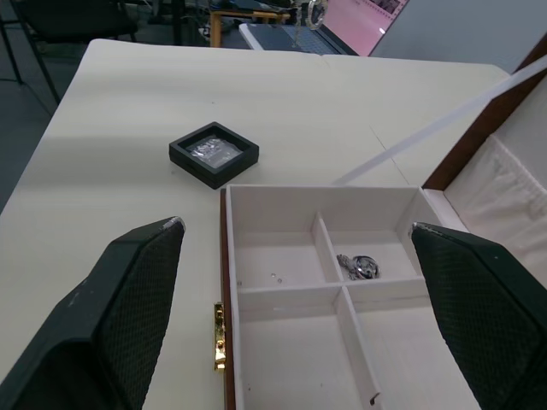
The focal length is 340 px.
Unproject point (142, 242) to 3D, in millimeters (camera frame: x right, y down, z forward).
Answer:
(-29, 8, 75)

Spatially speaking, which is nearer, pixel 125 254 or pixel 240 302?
pixel 125 254

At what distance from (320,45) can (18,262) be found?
1058 millimetres

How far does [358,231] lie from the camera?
0.29 metres

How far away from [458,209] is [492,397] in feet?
0.76

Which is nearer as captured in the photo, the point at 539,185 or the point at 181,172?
the point at 539,185

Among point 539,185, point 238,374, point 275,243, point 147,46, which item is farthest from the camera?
point 147,46

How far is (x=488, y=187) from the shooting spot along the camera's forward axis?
247 millimetres

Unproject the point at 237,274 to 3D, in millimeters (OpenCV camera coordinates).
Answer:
(-27, 54, 260)

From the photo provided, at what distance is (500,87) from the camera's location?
0.732 ft

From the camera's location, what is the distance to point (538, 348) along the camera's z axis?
5.8 cm

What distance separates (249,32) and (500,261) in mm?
1144

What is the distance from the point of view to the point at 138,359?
6.9cm

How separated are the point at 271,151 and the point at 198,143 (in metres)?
0.08

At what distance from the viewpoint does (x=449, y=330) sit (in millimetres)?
83

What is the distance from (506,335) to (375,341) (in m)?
0.19

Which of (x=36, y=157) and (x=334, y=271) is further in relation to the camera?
(x=36, y=157)

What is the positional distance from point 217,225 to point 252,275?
0.214ft

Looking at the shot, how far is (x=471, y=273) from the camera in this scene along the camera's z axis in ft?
0.24

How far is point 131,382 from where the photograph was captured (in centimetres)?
6.6

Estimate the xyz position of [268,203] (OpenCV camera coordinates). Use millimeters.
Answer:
(-3, -1, 266)

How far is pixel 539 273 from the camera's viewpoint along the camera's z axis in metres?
0.21

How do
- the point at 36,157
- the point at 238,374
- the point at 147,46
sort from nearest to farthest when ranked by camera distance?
the point at 238,374, the point at 36,157, the point at 147,46
